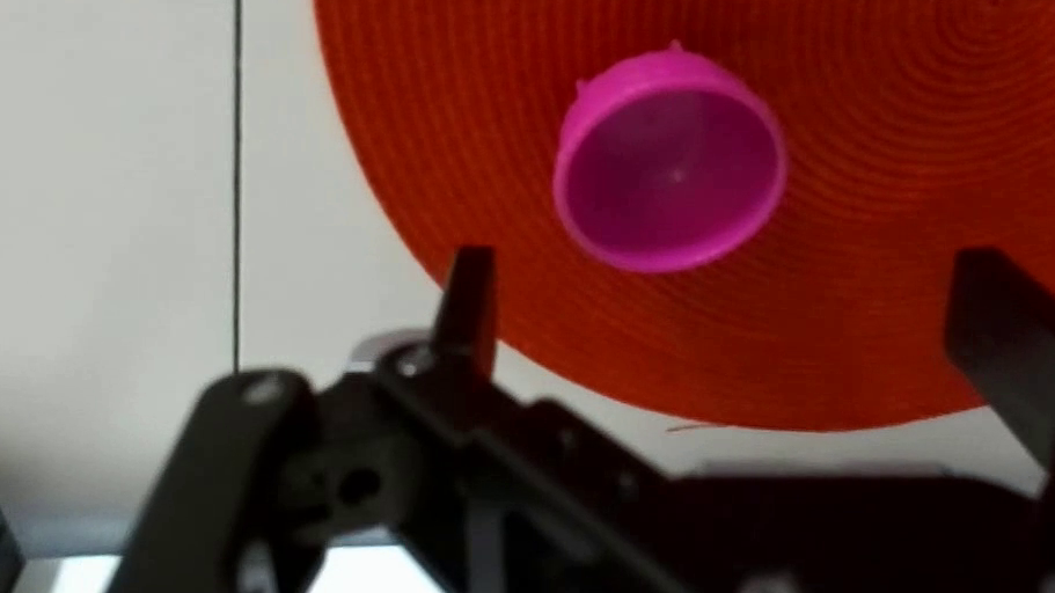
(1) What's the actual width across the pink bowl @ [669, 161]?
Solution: 5.9 cm
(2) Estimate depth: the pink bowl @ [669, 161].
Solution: 23.5 cm
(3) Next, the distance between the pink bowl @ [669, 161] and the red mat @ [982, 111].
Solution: 9.8 cm
